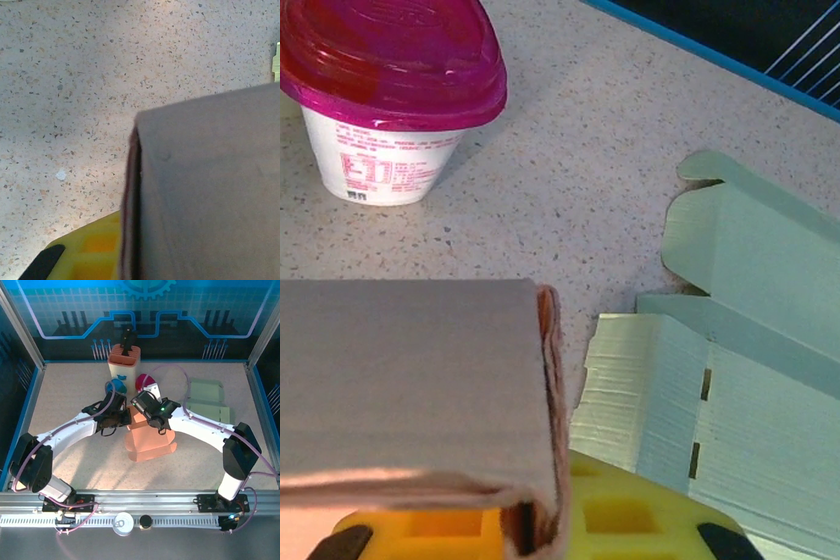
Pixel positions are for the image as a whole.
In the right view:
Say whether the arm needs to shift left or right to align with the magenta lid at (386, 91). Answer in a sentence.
In the photo, the magenta lid at (386, 91) is found to the left of the gripper.
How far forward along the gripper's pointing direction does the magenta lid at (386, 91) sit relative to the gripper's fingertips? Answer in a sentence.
The axial distance from the jaws to the magenta lid at (386, 91) is 134 millimeters.
